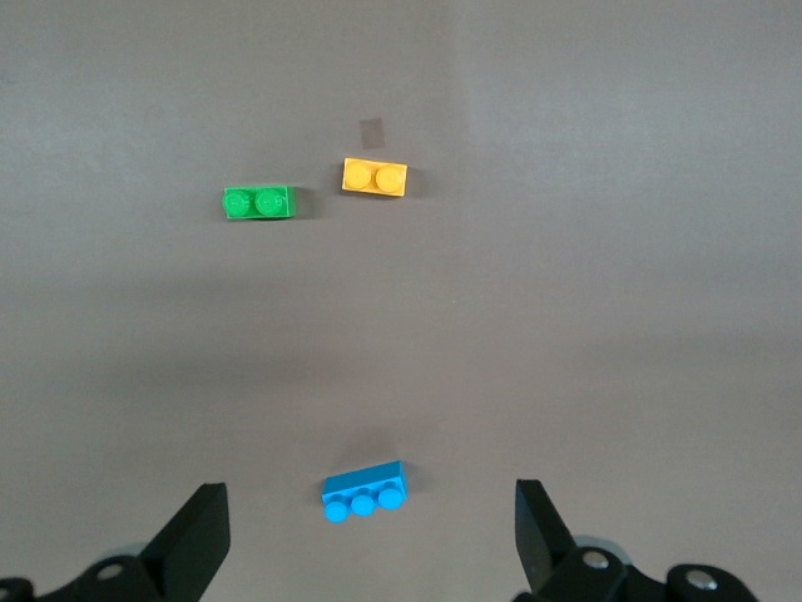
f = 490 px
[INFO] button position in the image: Not in this picture.
[INFO] end effector to the blue brick axial: 0.38 metres.
